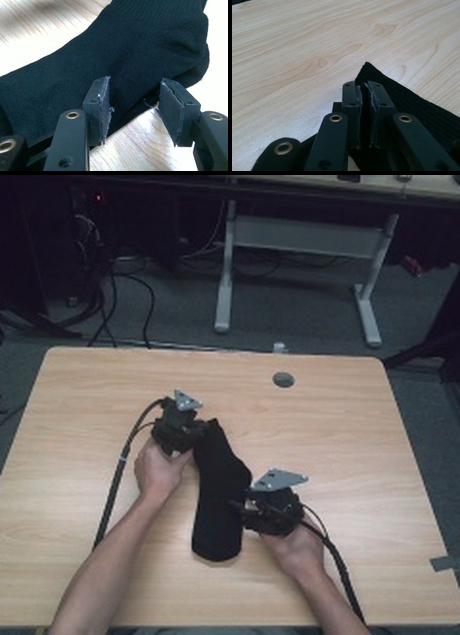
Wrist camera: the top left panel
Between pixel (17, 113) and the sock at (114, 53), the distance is 0.08 metres.
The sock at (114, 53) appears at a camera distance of 0.12 metres.
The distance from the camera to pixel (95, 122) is 0.07 metres.
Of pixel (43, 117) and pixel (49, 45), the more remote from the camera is pixel (49, 45).
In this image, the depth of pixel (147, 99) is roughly 0.10 metres.
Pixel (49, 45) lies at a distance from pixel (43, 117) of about 0.08 metres.
